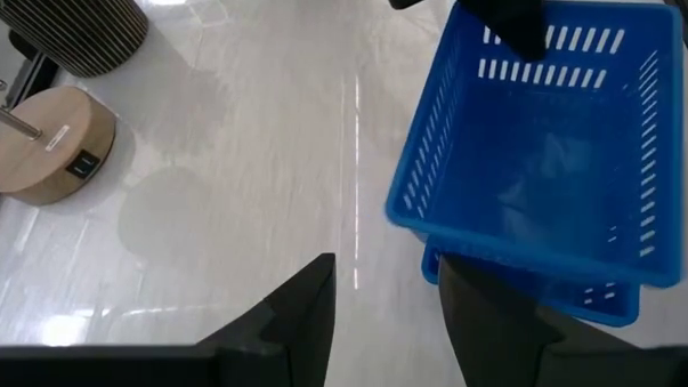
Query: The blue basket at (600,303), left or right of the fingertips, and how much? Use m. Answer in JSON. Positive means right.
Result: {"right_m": 0.138}
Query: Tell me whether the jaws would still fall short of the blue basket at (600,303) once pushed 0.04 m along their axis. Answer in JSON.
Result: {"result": true}
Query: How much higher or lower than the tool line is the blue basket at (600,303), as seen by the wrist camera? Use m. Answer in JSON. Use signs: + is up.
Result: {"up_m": -0.076}
